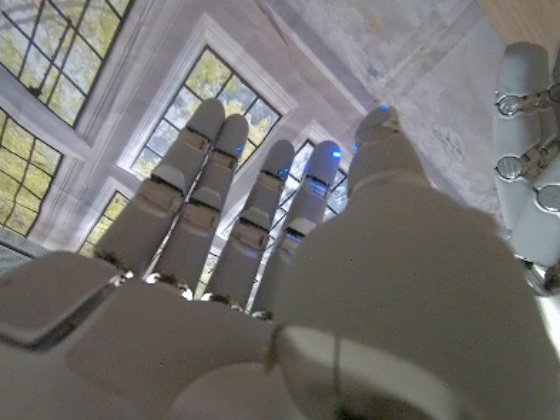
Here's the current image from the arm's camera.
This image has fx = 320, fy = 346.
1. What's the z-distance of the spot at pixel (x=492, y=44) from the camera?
The camera is 57.9 centimetres from the spot at pixel (x=492, y=44).
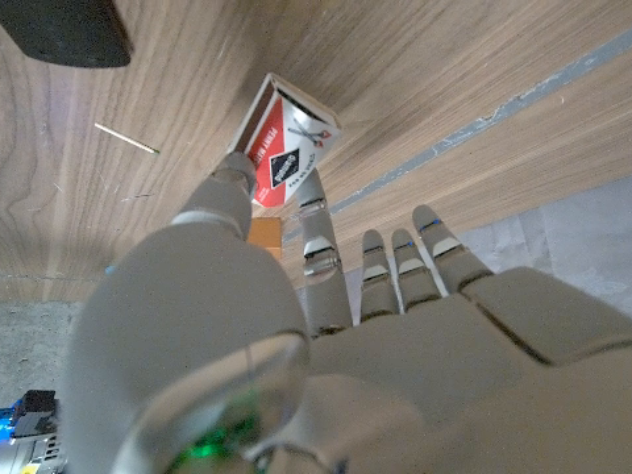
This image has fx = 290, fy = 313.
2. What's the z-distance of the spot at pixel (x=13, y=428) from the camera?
The camera is 26.5 centimetres from the spot at pixel (x=13, y=428).
